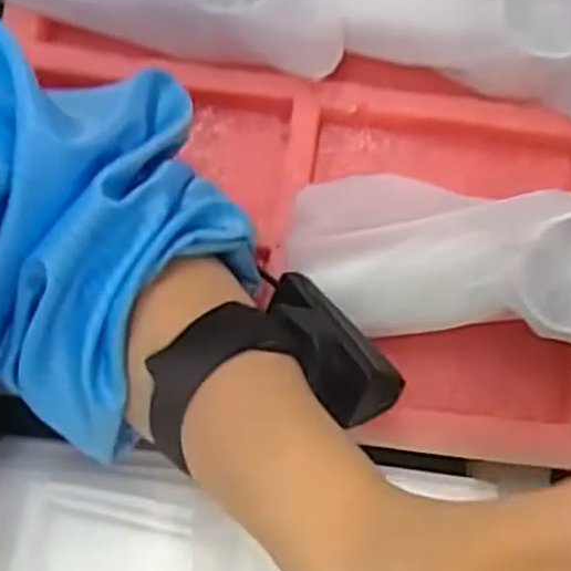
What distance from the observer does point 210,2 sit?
389 mm

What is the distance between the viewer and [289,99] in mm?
426

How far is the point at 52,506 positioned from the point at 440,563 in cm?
22.0

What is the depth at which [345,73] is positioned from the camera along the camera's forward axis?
42.4 cm

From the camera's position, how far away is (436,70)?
0.410m

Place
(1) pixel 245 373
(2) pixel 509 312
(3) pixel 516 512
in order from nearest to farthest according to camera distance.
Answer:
(3) pixel 516 512 < (1) pixel 245 373 < (2) pixel 509 312

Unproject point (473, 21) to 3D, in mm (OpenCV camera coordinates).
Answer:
(92, -130, 392)

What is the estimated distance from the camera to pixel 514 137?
1.392 feet

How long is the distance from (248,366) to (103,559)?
13.5 centimetres

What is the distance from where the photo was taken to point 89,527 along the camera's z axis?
1.221 ft

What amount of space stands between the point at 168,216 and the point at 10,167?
0.060m

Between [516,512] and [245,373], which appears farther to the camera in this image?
[245,373]

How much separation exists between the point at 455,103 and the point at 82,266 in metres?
0.220

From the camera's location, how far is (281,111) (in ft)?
1.411

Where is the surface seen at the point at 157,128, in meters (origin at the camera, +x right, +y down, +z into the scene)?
(-0.051, -0.064, 0.330)

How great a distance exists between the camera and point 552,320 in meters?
0.353

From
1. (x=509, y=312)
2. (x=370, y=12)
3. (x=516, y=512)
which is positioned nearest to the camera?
(x=516, y=512)

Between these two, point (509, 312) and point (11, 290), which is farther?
point (509, 312)

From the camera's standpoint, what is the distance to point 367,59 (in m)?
0.417

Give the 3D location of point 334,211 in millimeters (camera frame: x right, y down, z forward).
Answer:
(24, -35, 382)

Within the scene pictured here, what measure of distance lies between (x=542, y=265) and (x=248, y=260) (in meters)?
0.127

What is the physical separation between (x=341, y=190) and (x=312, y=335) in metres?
0.088

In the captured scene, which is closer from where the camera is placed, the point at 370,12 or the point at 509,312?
the point at 509,312
